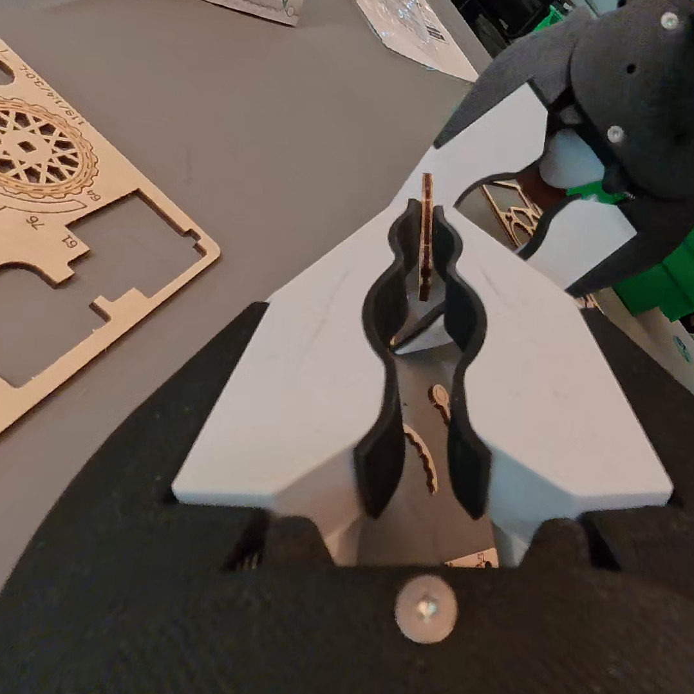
**At what distance from the camera does the point at 116,22 appear?
a) 85 mm
b) 295 mm
c) 195 mm
d) 129 mm**
c)

**Depth reading at the point at 479,593?
a) 25 mm
b) 121 mm
c) 55 mm
d) 263 mm**
c)

**Depth reading at the point at 61,147?
a) 156 mm
b) 107 mm**
a)

**Is the camera closer to the point at 14,255 than to the point at 598,253?
a) Yes
b) No**
a)

**Compare the depth of the point at 568,115 and the point at 327,291. Which is farther?
a) the point at 327,291
b) the point at 568,115**
b)

